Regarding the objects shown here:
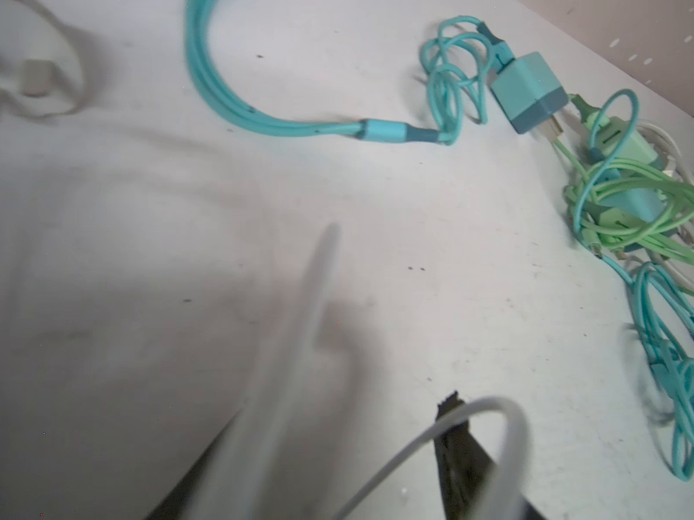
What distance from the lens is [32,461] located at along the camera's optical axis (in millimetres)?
75

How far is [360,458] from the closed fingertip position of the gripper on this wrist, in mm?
25

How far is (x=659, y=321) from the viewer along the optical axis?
0.219 m

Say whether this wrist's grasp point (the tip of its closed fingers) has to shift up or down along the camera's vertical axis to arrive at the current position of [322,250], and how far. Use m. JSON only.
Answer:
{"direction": "up", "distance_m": 0.053}

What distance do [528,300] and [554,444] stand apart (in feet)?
0.223

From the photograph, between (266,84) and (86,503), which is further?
(266,84)

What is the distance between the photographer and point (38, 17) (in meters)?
0.103

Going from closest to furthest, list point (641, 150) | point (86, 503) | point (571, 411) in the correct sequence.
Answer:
point (86, 503) < point (571, 411) < point (641, 150)

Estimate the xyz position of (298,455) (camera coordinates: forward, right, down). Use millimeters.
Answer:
(101, -17, 63)

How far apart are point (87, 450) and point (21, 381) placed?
25mm

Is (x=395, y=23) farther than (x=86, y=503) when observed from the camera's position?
Yes

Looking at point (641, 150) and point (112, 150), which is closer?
point (112, 150)

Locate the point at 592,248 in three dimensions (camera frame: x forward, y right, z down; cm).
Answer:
(21.2, 17.5, -0.8)

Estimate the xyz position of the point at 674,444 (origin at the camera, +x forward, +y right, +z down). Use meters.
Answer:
(0.185, 0.200, 0.105)

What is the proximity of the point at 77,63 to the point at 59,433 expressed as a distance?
117mm

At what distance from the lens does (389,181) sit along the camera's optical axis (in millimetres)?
151

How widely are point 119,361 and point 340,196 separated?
9.9 cm

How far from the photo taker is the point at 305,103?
14.2cm

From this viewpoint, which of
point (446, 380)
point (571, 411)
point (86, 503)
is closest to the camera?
point (86, 503)

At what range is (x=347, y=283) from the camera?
0.415 feet

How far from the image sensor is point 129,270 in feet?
0.310

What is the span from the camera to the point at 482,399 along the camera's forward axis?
13.7cm

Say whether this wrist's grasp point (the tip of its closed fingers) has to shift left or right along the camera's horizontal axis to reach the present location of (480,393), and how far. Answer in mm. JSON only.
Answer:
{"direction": "right", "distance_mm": 65}

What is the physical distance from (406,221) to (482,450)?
0.319 ft

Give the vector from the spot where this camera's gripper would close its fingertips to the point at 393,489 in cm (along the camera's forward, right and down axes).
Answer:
(1.6, 2.0, 3.2)

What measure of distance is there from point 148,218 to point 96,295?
0.028 metres

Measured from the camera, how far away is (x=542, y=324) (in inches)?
6.72
